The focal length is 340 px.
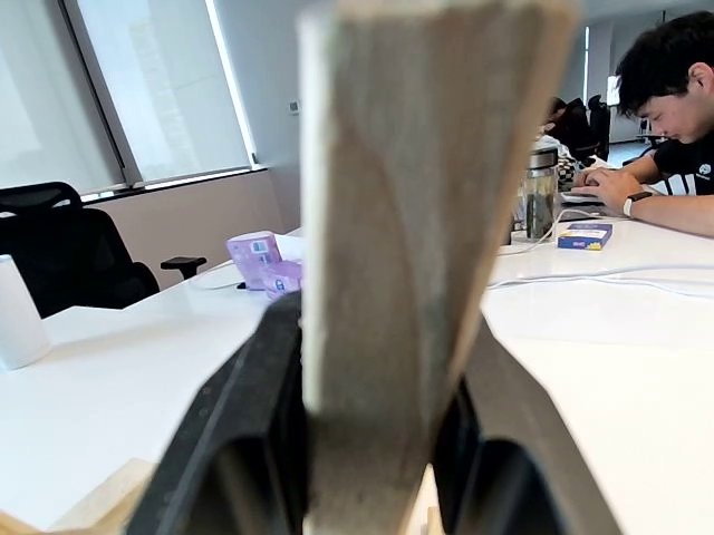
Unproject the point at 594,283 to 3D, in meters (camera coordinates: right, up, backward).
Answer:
(0.314, 0.000, -0.461)

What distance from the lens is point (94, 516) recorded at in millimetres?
260

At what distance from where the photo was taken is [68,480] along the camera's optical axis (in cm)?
29.6

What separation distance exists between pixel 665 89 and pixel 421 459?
98.0 centimetres

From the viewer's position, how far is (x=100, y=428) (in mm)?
354

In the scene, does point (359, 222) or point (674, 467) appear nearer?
point (359, 222)

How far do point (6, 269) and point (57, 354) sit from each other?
0.505 ft

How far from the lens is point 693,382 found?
0.924ft

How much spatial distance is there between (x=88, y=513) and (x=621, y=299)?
1.894 feet

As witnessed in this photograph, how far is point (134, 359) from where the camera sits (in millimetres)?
477

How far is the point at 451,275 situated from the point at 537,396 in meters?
0.028

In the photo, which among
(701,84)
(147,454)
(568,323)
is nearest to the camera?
(147,454)

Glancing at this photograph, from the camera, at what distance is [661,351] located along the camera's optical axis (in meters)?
0.323

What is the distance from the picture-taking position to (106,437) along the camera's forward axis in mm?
341

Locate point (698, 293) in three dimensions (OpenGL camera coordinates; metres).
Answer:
(0.398, -0.012, -0.396)

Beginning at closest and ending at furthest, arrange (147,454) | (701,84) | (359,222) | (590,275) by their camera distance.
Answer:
(359,222)
(147,454)
(590,275)
(701,84)

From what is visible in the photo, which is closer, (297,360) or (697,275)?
(297,360)

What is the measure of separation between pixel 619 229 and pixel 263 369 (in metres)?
0.768

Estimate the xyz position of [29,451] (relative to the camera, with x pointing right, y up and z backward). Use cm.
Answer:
(-33.6, -17.0, -33.6)

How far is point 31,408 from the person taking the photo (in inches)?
15.98

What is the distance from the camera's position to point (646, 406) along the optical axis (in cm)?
27.0

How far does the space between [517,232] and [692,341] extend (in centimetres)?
41.0

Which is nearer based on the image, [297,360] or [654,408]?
[297,360]
